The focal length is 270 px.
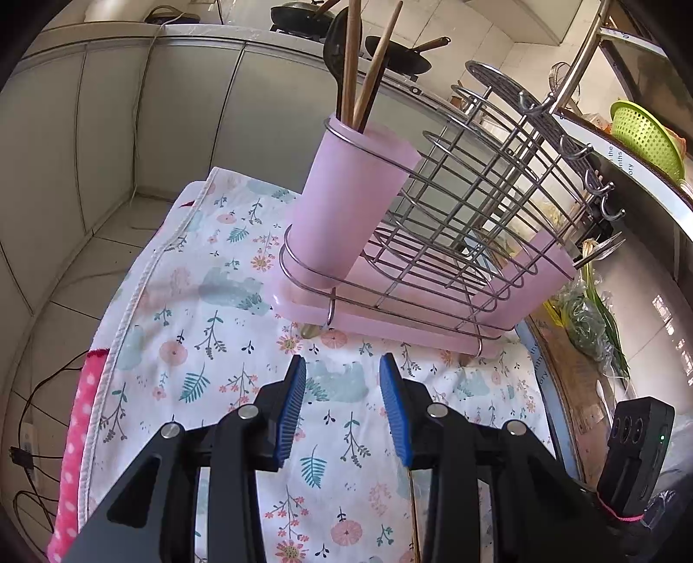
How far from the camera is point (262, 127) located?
0.779 m

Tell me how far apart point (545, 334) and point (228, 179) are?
1.848 ft

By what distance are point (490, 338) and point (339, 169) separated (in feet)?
0.803

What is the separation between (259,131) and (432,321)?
0.900 meters

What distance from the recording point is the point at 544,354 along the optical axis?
1.190ft

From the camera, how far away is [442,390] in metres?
0.244

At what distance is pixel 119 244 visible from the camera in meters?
0.700

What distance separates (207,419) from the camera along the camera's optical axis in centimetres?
14.9

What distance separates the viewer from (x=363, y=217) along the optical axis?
16.6cm

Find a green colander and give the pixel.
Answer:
(645, 138)

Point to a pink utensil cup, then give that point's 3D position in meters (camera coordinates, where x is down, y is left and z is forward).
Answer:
(346, 197), at (-0.058, -0.001, 0.152)

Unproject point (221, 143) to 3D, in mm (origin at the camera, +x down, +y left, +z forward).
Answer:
(-560, 456, 795)

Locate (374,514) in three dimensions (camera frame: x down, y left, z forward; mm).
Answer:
(160, -21, 144)

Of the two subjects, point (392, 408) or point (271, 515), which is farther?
point (271, 515)

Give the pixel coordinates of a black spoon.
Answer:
[337,47]

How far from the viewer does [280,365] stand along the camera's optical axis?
19.9 cm

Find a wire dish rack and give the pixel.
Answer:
(467, 225)

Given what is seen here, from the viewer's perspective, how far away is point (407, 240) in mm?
344

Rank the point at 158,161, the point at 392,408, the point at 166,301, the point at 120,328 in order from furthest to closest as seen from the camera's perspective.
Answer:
the point at 158,161 > the point at 166,301 > the point at 120,328 > the point at 392,408

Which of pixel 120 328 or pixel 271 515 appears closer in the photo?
pixel 271 515

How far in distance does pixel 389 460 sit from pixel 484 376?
0.174 metres
